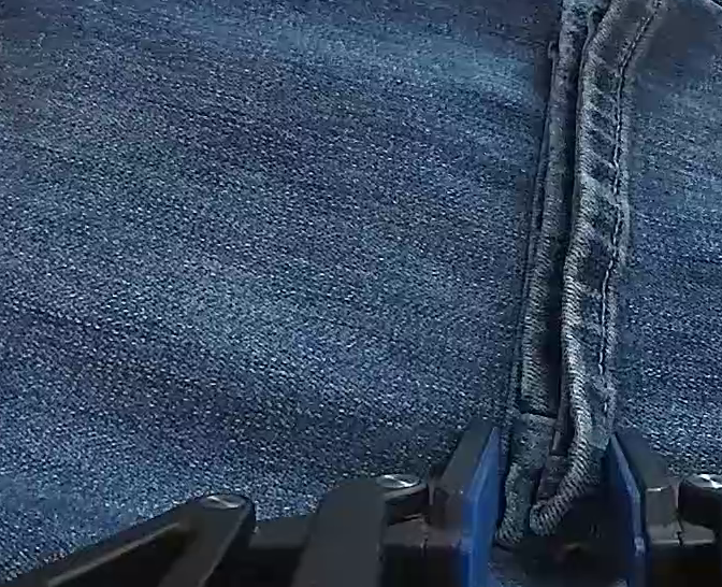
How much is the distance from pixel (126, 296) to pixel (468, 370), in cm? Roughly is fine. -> 7 centimetres
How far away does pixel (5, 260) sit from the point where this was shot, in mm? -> 158 millimetres
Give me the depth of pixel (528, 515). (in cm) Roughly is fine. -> 14 centimetres
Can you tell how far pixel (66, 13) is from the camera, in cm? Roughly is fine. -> 19 centimetres
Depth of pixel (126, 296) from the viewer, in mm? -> 158 millimetres
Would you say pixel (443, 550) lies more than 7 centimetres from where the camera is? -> yes
